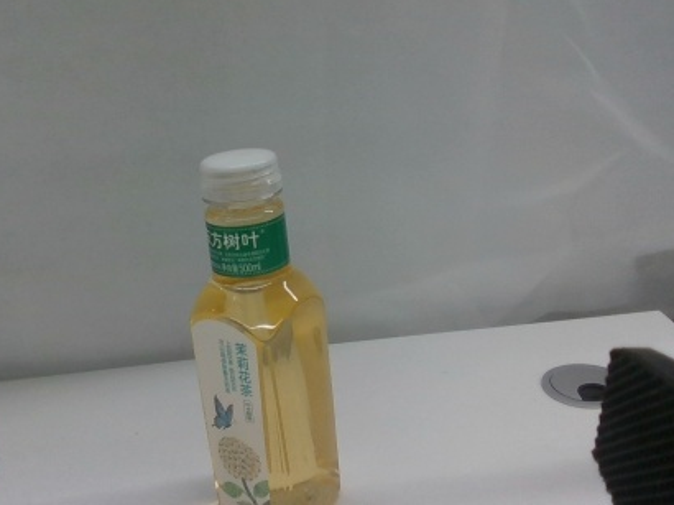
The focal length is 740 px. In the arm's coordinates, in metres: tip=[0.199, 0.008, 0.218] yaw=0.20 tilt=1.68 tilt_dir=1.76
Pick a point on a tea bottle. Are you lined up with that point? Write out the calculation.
Tea bottle: at (257, 389)
Where the gripper would land, going straight down: below the picture
Offset right in the picture ≈ -0.022 m
Offset up in the picture ≈ 0.222 m
Picture right, in the arm's axes = (cos(yaw), sin(yaw)) = (cos(0.20), sin(0.20)) = (0.980, 0.199)
Picture up, in the arm's axes = (-sin(yaw), cos(yaw)) = (-0.199, 0.980)
Move = offset right × picture right + offset up × picture up = -0.022 × (0.980, 0.199) + 0.222 × (-0.199, 0.980) = (-0.066, 0.213) m
Target = tip + move = (0.199, 0.008) + (-0.066, 0.213) = (0.133, 0.221) m
Distance to move = √((-0.066)² + 0.213²) = 0.223 m
Lined up (within 0.02 m)? 0.223 ≥ 0.02, so no
